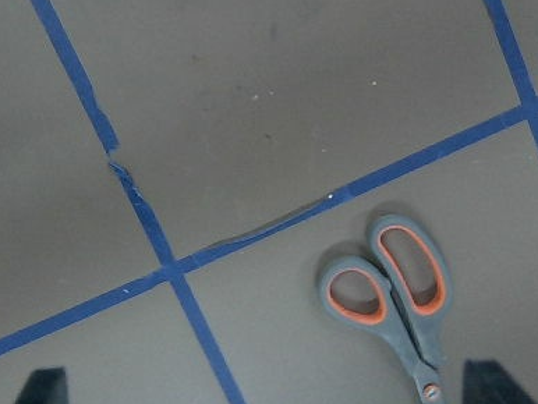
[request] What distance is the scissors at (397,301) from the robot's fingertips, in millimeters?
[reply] roughly 269mm
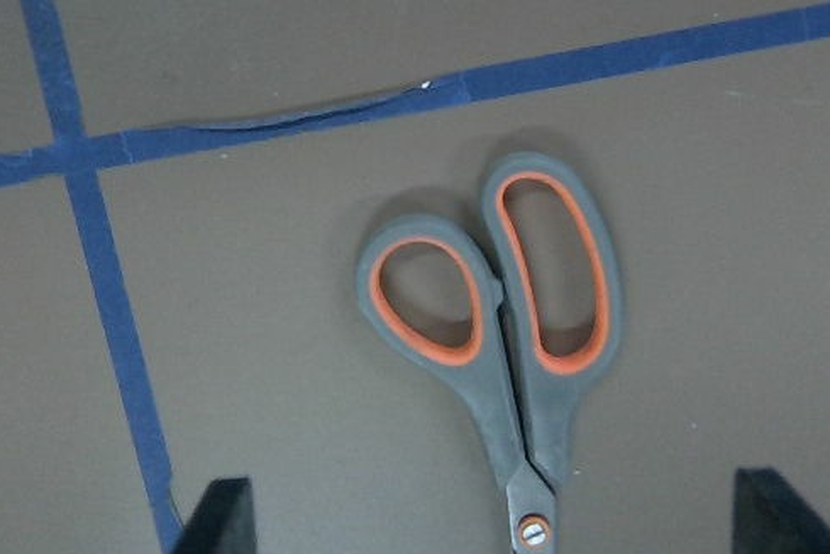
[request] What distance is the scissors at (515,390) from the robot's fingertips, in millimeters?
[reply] roughly 87mm
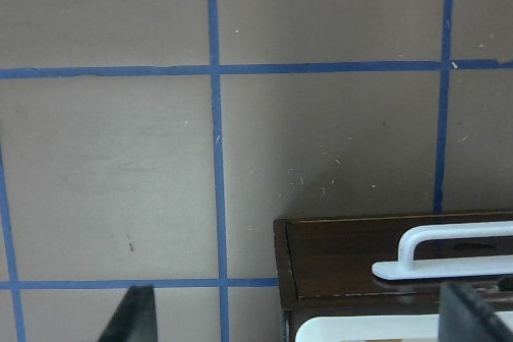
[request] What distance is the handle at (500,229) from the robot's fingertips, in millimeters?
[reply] roughly 269mm
